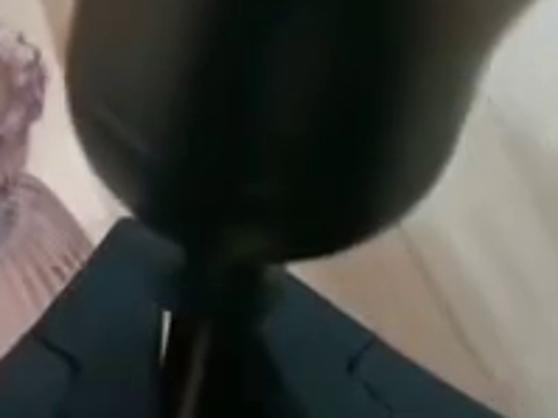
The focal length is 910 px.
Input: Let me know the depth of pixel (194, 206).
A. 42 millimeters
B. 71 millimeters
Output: B.
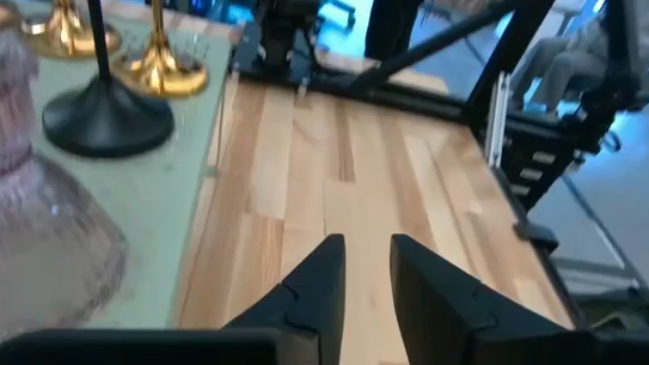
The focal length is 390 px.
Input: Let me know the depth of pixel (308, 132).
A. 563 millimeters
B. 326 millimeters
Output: A.
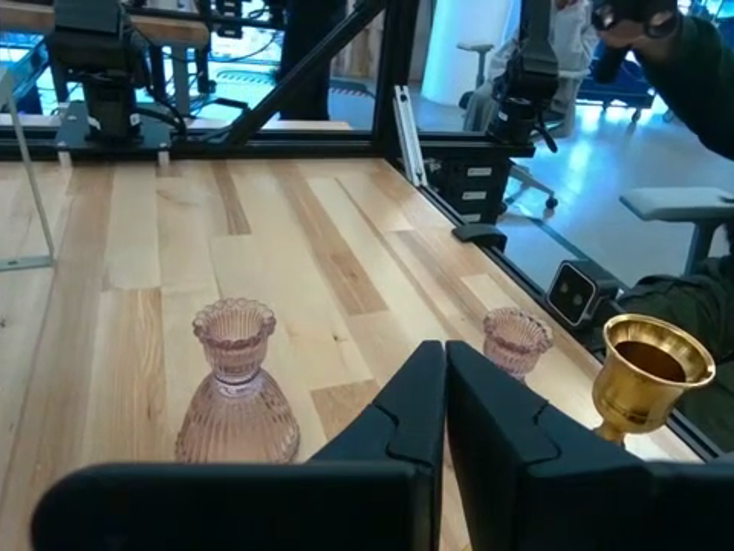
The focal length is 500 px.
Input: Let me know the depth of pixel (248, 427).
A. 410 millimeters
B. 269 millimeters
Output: B.
